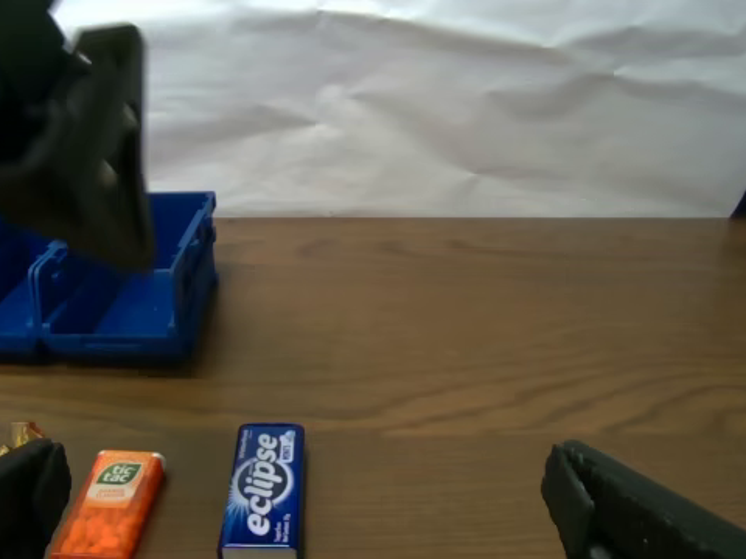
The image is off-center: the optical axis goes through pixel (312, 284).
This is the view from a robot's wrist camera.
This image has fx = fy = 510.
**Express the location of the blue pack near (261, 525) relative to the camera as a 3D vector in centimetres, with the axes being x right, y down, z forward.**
(-2.4, 11.5, 24.2)

